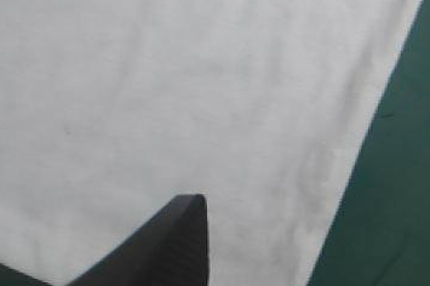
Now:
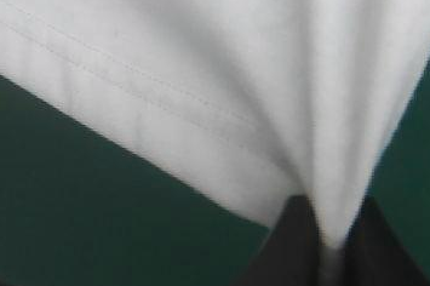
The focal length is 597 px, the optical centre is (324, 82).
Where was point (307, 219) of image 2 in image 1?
on the gripper
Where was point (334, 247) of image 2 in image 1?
on the gripper
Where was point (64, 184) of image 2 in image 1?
out of view
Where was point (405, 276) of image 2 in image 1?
on the gripper
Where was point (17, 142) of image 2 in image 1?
out of view
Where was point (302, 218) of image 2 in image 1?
on the gripper
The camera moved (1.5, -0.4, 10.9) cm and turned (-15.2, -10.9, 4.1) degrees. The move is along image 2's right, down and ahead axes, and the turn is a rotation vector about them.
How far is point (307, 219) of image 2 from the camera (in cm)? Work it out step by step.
In image 1: it moves with the camera, so can't triangulate
Depth ≈ 10.6 cm
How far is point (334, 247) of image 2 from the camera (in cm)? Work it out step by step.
In image 1: it moves with the camera, so can't triangulate
Depth ≈ 11.2 cm
